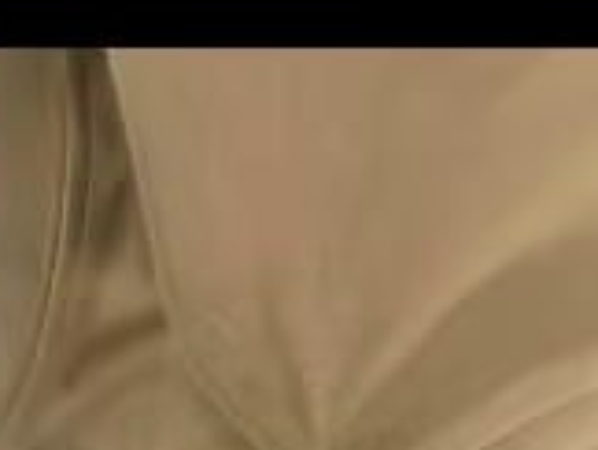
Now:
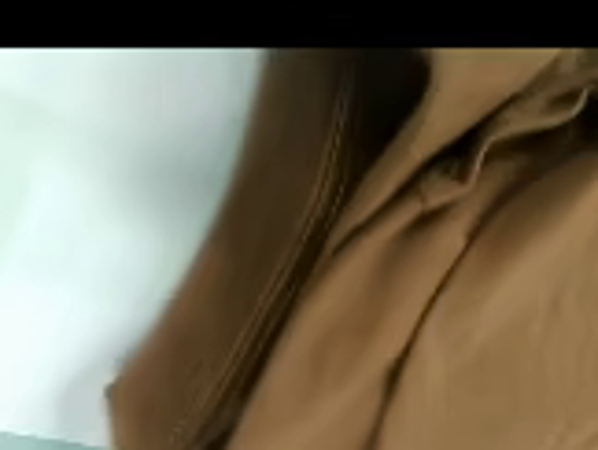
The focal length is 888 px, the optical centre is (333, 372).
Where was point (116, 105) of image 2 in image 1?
out of view
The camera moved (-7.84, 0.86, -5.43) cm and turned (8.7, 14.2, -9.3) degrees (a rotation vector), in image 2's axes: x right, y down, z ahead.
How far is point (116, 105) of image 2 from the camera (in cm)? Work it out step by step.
In image 1: out of view, so can't triangulate
Estimated depth ≈ 20.3 cm
